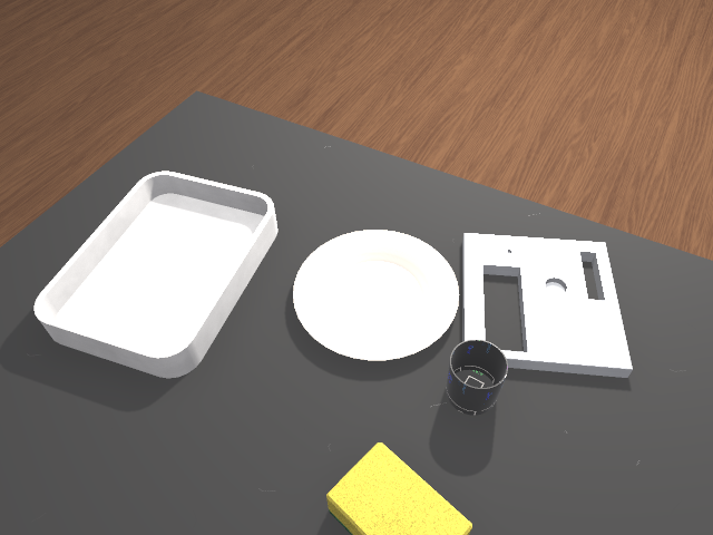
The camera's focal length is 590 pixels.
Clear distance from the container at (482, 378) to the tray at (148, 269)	24.4 centimeters
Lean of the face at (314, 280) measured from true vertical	75 deg
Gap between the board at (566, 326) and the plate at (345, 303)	0.5 centimeters
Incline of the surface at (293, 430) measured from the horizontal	0 deg
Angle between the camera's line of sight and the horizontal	50 deg
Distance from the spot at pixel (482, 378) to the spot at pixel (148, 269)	39.4 centimeters
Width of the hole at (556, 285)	2.3 centimeters
